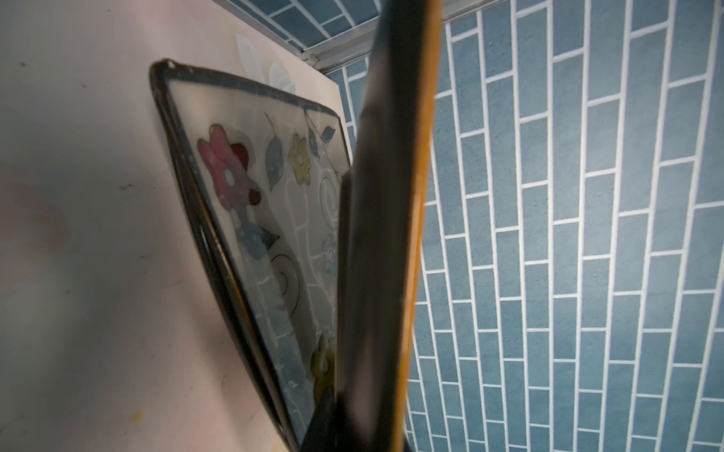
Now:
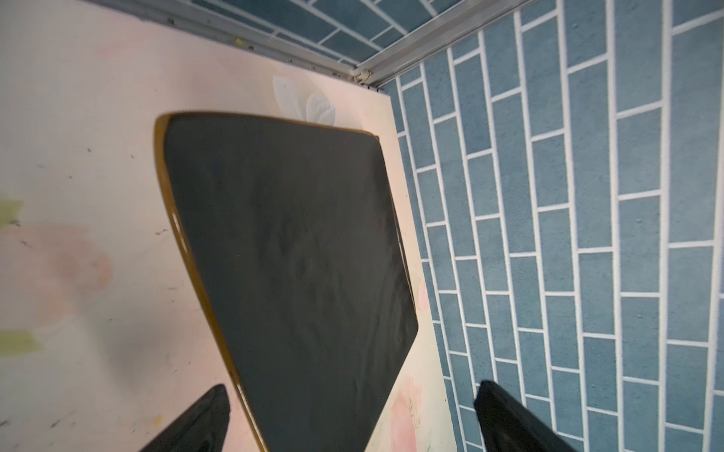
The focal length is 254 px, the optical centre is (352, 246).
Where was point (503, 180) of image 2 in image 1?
[439, 170]
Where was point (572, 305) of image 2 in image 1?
[492, 276]
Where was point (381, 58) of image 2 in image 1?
[328, 46]
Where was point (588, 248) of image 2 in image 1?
[502, 227]
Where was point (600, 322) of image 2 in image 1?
[511, 287]
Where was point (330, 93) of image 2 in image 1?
[290, 68]
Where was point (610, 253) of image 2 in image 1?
[517, 231]
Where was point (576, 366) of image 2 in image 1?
[495, 326]
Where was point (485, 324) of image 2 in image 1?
[426, 301]
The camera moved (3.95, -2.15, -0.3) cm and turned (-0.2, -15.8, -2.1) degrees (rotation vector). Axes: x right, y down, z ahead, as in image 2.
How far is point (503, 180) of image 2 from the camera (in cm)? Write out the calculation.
In image 1: (439, 170)
Lens distortion: small
Without the rotation = (439, 170) rotated by (0.2, 15.8, 2.1) degrees = (531, 162)
Disparity in x = 531 - 503 = 28 px
Pixels from centre = 531 - 352 = 179 px
Depth = (focal length × move right - pixels from centre × move ahead) / disparity = (254 × 3.95 - 179 × (-0.3)) / 28 = (1003.3 - (-53.7)) / 28 = 1057 / 28 = 37.8 cm
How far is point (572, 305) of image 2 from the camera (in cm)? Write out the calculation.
In image 1: (492, 276)
Lens distortion: small
Without the rotation = (492, 276) rotated by (0.2, 15.8, 2.1) degrees = (601, 290)
Disparity in x = 601 - 572 = 29 px
Pixels from centre = 601 - 352 = 249 px
Depth = (focal length × move right - pixels from centre × move ahead) / disparity = (254 × 3.95 - 249 × (-0.3)) / 29 = (1003.3 - (-74.7)) / 29 = 1078 / 29 = 37.2 cm
